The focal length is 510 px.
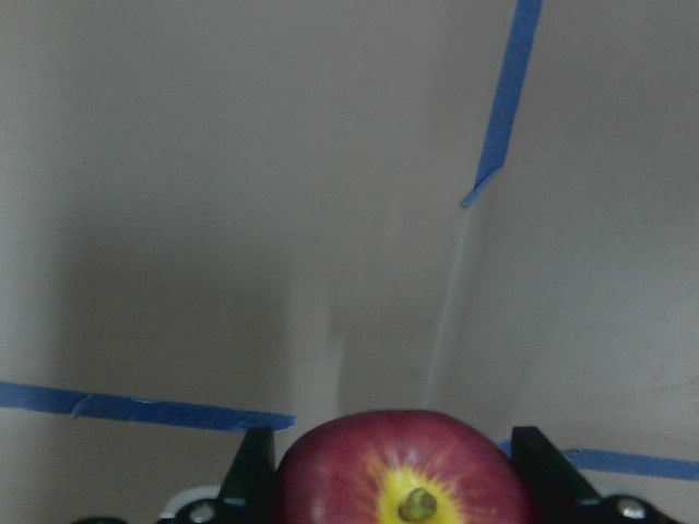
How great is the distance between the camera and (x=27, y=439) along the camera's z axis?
0.196 meters

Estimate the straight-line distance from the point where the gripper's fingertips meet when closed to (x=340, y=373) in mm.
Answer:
50

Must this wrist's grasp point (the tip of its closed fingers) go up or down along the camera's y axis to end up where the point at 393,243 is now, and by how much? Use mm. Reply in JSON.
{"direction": "up", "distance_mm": 65}

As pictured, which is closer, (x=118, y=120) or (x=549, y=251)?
(x=118, y=120)

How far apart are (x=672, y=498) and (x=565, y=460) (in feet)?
0.507

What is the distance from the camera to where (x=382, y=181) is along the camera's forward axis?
0.194 meters

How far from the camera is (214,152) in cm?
18.6

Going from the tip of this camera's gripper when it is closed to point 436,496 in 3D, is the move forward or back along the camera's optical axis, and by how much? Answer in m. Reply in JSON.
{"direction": "back", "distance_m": 0.025}

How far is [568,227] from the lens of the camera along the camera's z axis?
0.675 ft

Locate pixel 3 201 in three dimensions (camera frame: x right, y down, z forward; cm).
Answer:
(-12.5, -2.2, 18.1)

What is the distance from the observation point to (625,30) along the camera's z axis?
0.195 meters

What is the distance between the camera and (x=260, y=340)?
0.199m

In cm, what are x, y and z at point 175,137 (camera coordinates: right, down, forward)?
(-6.4, -4.6, 18.4)

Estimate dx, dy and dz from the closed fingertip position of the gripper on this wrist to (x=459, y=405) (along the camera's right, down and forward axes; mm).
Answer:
(32, 2, 53)

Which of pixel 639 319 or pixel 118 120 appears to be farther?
pixel 639 319

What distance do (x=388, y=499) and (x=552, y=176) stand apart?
0.452 feet

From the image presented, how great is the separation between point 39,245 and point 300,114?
10.7cm

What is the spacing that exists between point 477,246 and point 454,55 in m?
0.073

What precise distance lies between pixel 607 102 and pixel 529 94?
1.28 inches

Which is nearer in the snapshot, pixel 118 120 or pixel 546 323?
pixel 118 120

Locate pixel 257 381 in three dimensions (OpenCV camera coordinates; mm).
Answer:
(-38, 47, 202)

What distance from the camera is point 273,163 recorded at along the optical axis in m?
0.189

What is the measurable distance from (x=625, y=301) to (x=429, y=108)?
0.381 ft

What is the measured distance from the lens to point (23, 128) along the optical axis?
0.178m

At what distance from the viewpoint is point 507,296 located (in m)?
0.207
